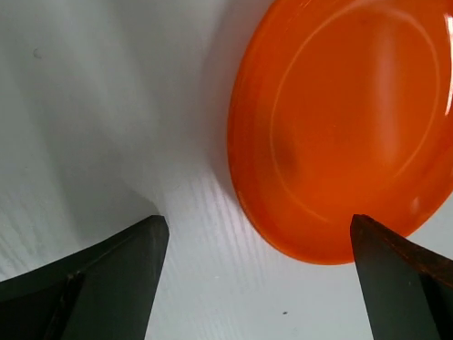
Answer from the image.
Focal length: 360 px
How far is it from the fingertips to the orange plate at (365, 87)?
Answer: 0.079 meters
